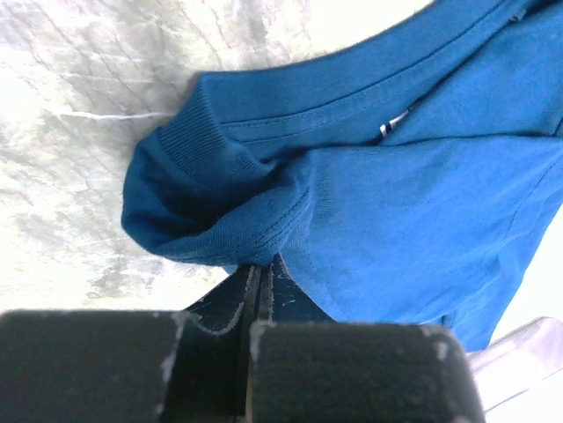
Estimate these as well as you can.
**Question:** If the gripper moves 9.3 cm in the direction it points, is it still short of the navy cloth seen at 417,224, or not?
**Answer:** No.

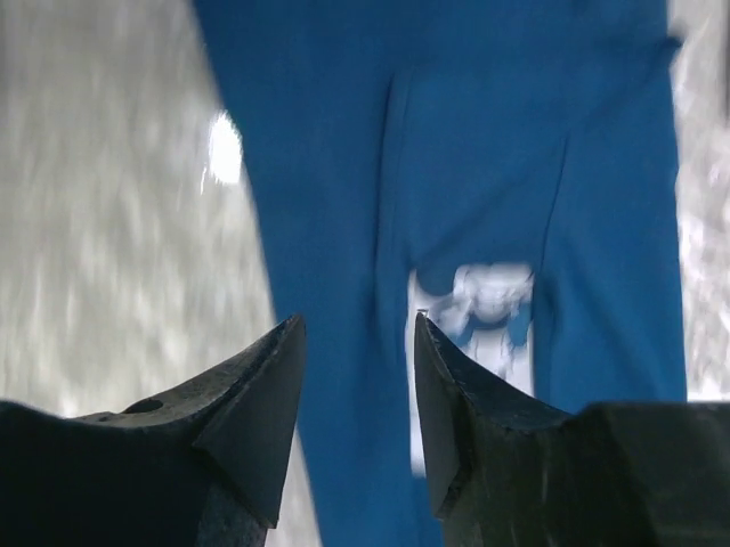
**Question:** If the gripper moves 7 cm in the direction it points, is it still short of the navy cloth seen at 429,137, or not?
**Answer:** Yes.

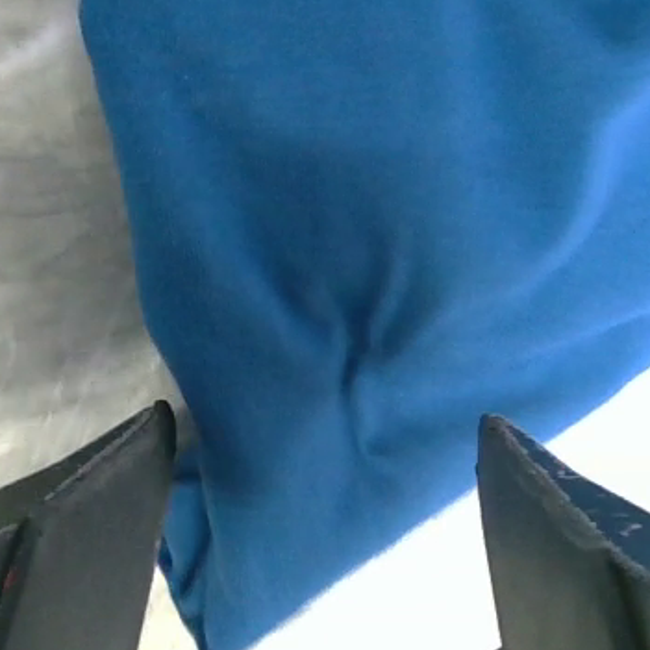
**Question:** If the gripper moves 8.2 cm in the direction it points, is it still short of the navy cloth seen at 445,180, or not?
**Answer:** No.

